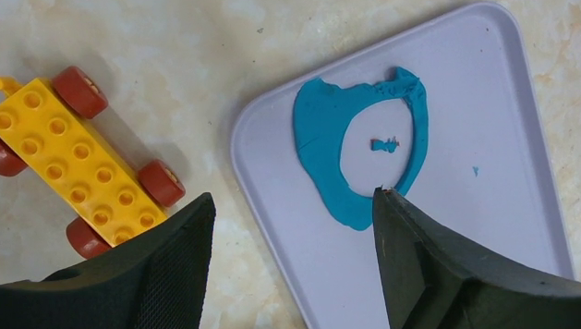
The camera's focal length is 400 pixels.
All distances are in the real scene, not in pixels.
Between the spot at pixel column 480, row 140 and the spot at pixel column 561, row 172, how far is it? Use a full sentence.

As the crow flies, the spot at pixel column 561, row 172 to the spot at pixel column 480, row 140 is 9.2 centimetres.

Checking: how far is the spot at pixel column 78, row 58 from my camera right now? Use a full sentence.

Relative to the camera, the spot at pixel column 78, row 58 sits at a depth of 21.8 centimetres.

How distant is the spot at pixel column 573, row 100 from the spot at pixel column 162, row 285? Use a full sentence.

The spot at pixel column 162, row 285 and the spot at pixel column 573, row 100 sit about 35.2 centimetres from each other.

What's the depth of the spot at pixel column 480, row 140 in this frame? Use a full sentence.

From the viewpoint of this photo, the spot at pixel column 480, row 140 is 29.4 centimetres away.

